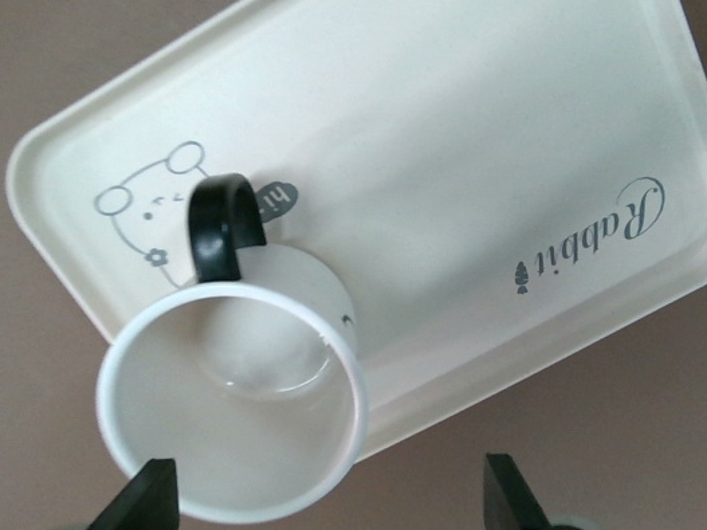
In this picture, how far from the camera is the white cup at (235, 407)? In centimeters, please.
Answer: Its depth is about 25.7 cm.
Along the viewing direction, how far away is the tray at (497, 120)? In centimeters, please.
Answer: I'd estimate 24.4 cm.
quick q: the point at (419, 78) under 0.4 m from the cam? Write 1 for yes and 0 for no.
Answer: 1
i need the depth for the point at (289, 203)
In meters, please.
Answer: Its depth is about 0.253 m.
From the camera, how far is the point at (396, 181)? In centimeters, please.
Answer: Roughly 25.1 cm.
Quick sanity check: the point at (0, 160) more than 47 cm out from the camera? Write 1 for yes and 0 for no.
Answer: 0
